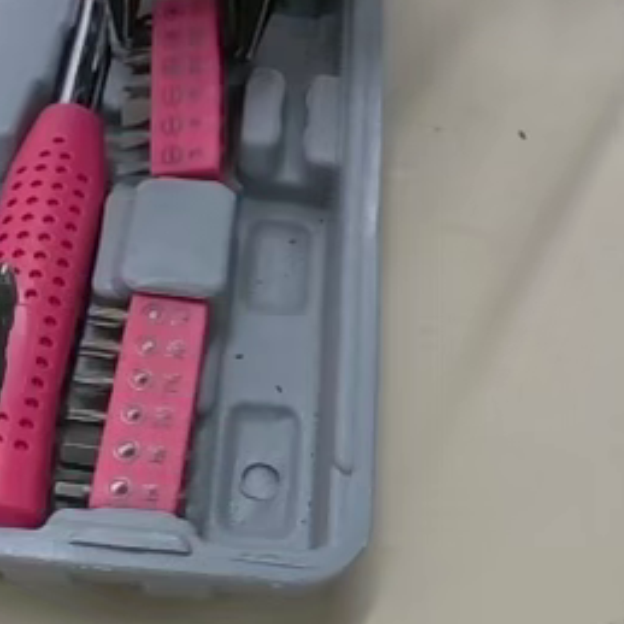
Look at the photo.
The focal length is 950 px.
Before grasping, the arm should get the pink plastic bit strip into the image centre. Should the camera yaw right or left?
left

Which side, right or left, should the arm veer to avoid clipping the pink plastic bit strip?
right

